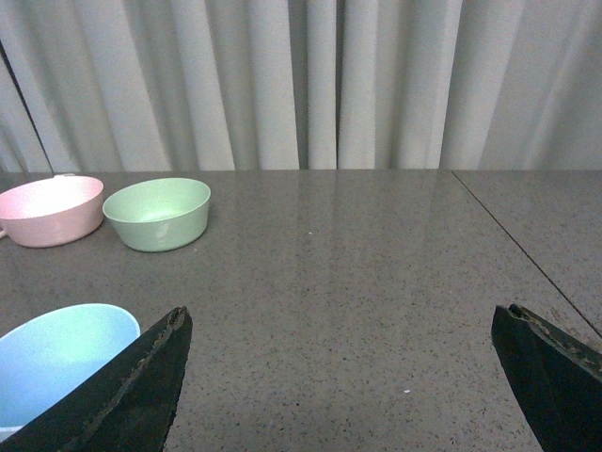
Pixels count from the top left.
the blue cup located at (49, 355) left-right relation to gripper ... left
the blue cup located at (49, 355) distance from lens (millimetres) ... 213
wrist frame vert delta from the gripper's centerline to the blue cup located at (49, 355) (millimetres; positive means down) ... +99
